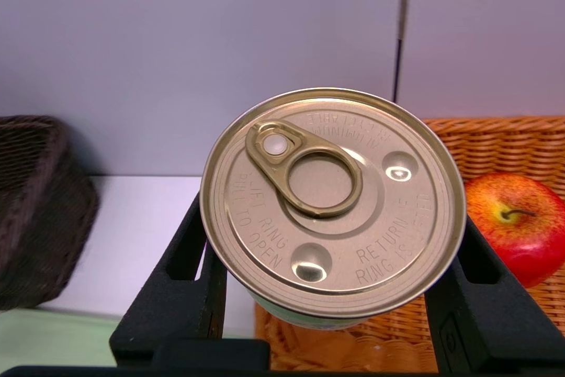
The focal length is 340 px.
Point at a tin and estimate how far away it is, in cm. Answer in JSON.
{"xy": [334, 197], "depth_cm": 9.1}
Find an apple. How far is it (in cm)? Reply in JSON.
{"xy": [520, 215], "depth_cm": 21.8}
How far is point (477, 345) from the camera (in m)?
0.071
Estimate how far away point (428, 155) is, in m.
0.098
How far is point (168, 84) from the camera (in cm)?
28.1
